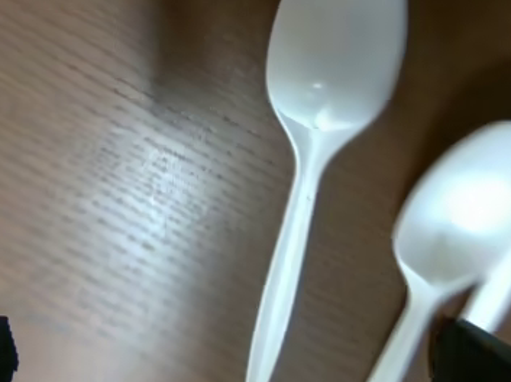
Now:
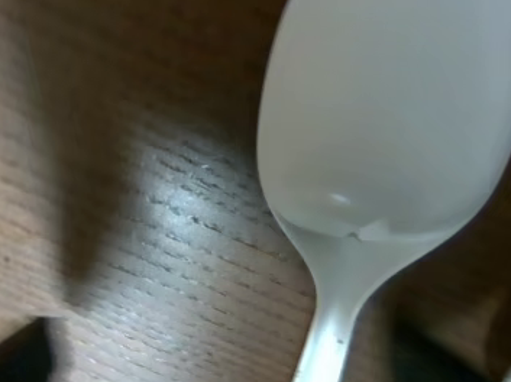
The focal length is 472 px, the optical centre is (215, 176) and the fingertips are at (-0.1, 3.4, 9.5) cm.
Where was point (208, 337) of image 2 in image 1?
[226, 208]
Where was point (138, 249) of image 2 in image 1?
[188, 140]
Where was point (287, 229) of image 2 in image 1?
[283, 120]
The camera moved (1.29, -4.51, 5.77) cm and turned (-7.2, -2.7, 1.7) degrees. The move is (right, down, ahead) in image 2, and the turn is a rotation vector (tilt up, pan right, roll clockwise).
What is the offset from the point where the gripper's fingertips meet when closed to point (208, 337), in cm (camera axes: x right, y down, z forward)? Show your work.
Same point in image 1: (226, 208)
Lens distortion: small
Corrected for the turn = (226, 208) rotated by (7.2, 2.7, -1.7) degrees = (248, 148)
Shift in y = 148 - 337 = -189 px
Pixels from centre = 148 - 176 = -28 px
Depth = (focal length * move down - pixels from centre * move ahead) / shift = (472 * (-4.51) - (-28) * 5.77) / (-189) = (-2128.72 - (-161.56)) / (-189) = -1967.16 / (-189) = 10.4 cm
Right of the camera = (x - centre x) * depth / focal length = (208 - 215) * 10.4 / 472 = -0.2 cm
Down from the camera = (y - centre y) * depth / focal length = (337 - 176) * 10.4 / 472 = 3.5 cm
From the fingertips = (right, down, depth) - fingertips = (-0.2, 3.5, 10.4) - (-0.1, 3.4, 9.5) = (-0.1, 0.1, 0.9) cm
Between the fingers? maybe
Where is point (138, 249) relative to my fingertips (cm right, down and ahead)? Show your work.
Same point in image 1: (188, 140)
Lens distortion: small
Corrected for the turn = (188, 140) rotated by (7.2, 2.7, -1.7) degrees = (208, 80)
Shift in y = 80 - 249 = -169 px
Pixels from centre = 80 - 176 = -96 px
Depth = (focal length * move down - pixels from centre * move ahead) / shift = (472 * (-4.51) - (-96) * 5.77) / (-169) = (-2128.72 - (-553.92)) / (-169) = -1574.8 / (-169) = 9.3 cm
Right of the camera = (x - centre x) * depth / focal length = (138 - 215) * 9.3 / 472 = -1.5 cm
Down from the camera = (y - centre y) * depth / focal length = (249 - 176) * 9.3 / 472 = 1.4 cm
From the fingertips = (right, down, depth) - fingertips = (-1.5, 1.4, 9.3) - (-0.1, 3.4, 9.5) = (-1.4, -2.0, -0.2) cm
Between the fingers? maybe
